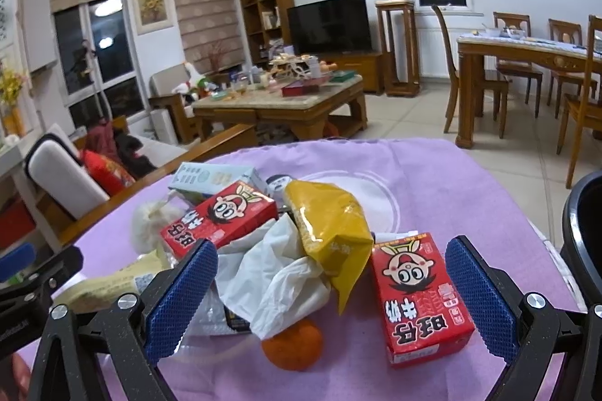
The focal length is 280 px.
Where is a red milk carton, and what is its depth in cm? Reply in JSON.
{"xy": [422, 298], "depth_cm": 14.2}
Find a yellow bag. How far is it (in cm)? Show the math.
Location: (331, 225)
Endpoints: (303, 251), (369, 227)
Apparent span = sqrt((369 - 303)**2 + (251 - 227)**2) = 70 px
Physical span ~ 4.3 cm
Depth = focal length * physical span / apparent span = 280 * 4.3 / 70 = 17.2 cm
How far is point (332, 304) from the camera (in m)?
0.180
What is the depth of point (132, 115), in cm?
294.0
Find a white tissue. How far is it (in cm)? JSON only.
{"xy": [277, 279], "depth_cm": 14.9}
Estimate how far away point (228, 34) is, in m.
3.804
